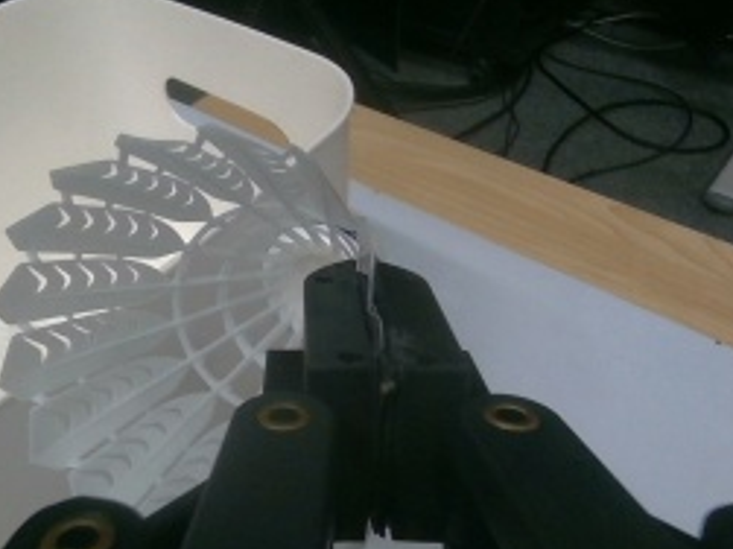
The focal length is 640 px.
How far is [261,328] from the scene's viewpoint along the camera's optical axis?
0.485 feet

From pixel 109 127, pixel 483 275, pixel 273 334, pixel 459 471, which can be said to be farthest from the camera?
pixel 483 275

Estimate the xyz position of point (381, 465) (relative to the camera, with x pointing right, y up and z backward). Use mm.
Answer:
(2, -25, -82)

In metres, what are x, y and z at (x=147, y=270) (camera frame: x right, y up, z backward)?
(-0.053, 0.001, -0.149)

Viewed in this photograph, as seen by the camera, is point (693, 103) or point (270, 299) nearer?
point (270, 299)

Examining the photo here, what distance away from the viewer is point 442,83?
1.59 m

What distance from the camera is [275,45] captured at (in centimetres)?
23.4

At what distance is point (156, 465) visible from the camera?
0.14 m

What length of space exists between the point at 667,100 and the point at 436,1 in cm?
60.3

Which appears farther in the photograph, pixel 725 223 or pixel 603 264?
pixel 725 223

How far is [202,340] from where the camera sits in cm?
14.7

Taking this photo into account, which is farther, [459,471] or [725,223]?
[725,223]

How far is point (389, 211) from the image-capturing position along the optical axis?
1.279ft

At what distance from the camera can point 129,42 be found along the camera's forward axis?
0.28 metres

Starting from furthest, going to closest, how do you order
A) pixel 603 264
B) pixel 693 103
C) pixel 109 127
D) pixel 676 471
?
pixel 693 103
pixel 603 264
pixel 109 127
pixel 676 471

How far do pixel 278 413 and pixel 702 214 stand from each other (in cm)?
141.0

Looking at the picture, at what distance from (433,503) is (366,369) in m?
0.02

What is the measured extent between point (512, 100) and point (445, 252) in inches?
51.85

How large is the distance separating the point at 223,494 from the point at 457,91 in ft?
5.24

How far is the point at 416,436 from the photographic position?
7.9 cm

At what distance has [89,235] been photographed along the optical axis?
14.1cm

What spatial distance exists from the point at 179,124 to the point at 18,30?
0.265ft

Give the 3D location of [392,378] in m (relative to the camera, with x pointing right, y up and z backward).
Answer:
(0.003, -0.013, -0.081)
